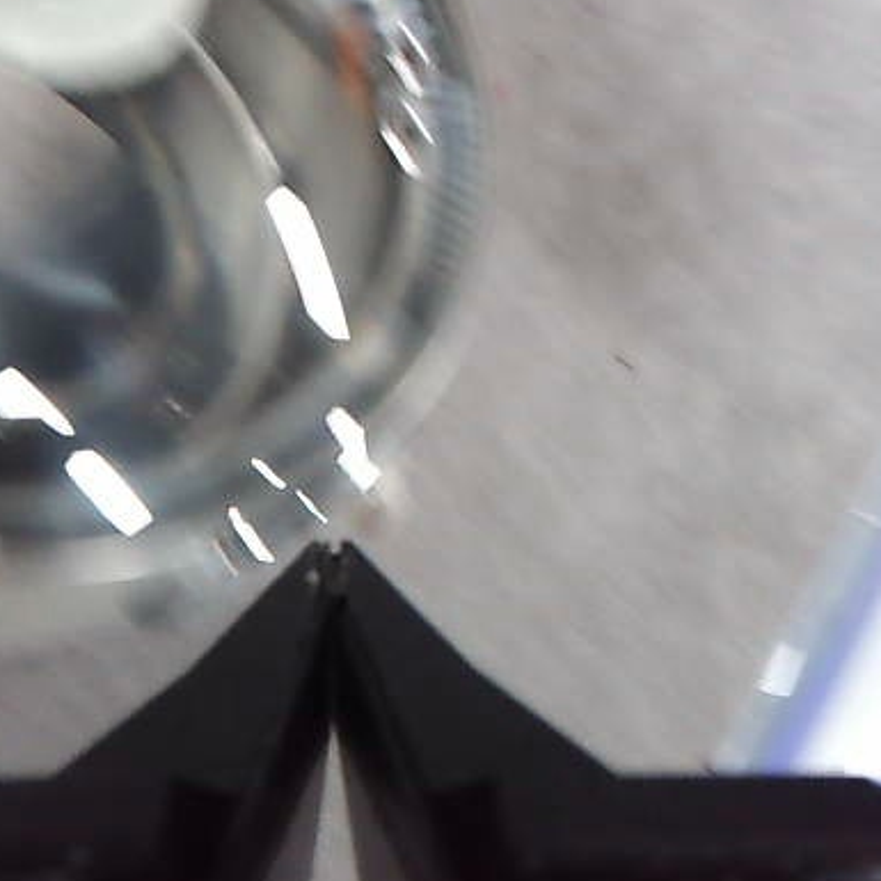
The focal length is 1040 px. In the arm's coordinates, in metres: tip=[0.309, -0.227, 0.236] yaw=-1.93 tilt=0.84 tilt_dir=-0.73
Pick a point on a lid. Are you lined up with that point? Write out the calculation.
Lid: pixel (17, 207)
Spot straight below the gripper: (60, 743)
Offset right in the image ≈ -0.035 m
Offset up in the image ≈ 0.156 m
Image right, in the arm's axes = (cos(yaw), sin(yaw)) = (cos(-1.93), sin(-1.93)) = (-0.352, -0.936)
Image up, in the arm's axes = (-sin(yaw), cos(yaw)) = (0.936, -0.352)
Move = offset right · image right + offset up · image up = -0.035 · (-0.352, -0.936) + 0.156 · (0.936, -0.352) = (0.158, -0.022) m
Target = tip + move = (0.309, -0.227) + (0.158, -0.022) = (0.467, -0.249) m
Length of the move = √(0.158² + (-0.022)²) = 0.160 m
Lined up (within 0.02 m)? 0.160 ≥ 0.02, so no
